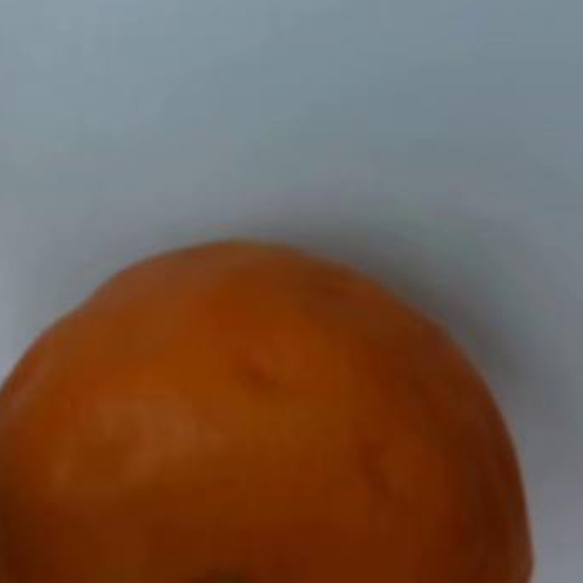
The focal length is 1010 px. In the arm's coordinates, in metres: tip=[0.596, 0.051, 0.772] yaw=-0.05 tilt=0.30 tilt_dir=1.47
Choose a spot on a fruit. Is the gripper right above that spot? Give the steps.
Fruit: pixel (245, 420)
Going straight down, the gripper lands at: (270, 460)
Error right in the picture ≈ -0.003 m
Error up in the picture ≈ 0.007 m
Picture right, in the arm's axes = (cos(yaw), sin(yaw)) = (cos(-0.05), sin(-0.05)) = (0.999, -0.050)
Picture up, in the arm's axes = (-sin(yaw), cos(yaw)) = (0.050, 0.999)
Move = error right × picture right + error up × picture up = -0.003 × (0.999, -0.050) + 0.007 × (0.050, 0.999) = (-0.003, 0.007) m
Goal = tip + move = (0.596, 0.051) + (-0.003, 0.007) = (0.593, 0.058) m
Length of the move = √((-0.003)² + 0.007²) = 0.008 m
Lined up (within 0.02 m)? 0.008 < 0.02, so yes
